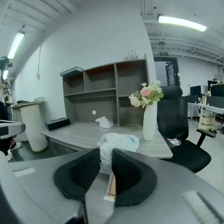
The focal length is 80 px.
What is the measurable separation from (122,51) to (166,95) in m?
0.734

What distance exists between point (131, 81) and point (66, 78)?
730 mm

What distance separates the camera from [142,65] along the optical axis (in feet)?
1.916

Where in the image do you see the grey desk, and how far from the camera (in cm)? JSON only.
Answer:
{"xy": [94, 135], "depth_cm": 52.7}

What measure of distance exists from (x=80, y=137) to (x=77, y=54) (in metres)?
0.955

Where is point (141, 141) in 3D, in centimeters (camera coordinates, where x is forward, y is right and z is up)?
(42.1, 17.7, -17.3)

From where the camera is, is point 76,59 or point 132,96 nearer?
point 132,96

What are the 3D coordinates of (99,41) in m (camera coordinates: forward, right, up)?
(0.657, -0.126, 0.784)

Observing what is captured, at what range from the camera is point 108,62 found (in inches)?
26.97

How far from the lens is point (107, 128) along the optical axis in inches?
25.38

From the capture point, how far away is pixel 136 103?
15.45 inches

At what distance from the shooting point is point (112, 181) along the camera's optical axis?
329mm

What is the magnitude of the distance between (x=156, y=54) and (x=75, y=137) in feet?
11.114

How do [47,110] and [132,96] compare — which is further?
[47,110]

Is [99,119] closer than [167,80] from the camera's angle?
Yes

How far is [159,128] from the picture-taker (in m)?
0.818

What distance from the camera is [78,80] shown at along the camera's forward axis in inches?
32.04

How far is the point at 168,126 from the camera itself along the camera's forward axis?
2.624ft
